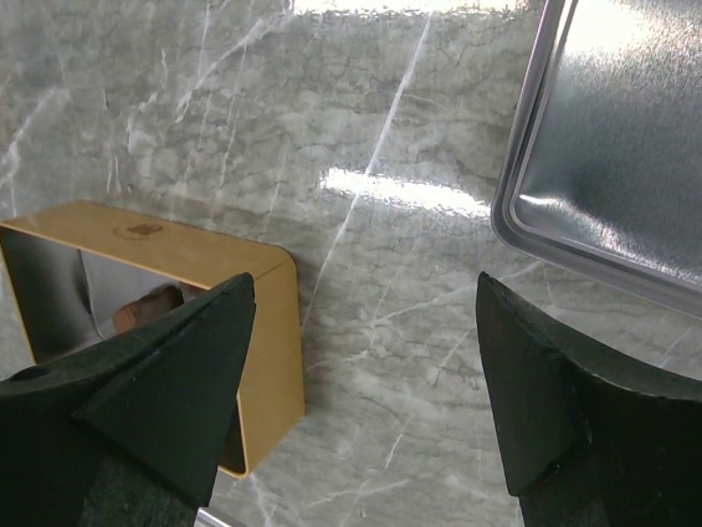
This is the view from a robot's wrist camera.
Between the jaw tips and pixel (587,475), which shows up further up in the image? The jaw tips.
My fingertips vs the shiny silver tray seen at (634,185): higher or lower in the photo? Lower.
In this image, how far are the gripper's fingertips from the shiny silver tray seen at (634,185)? ~10.2 cm.
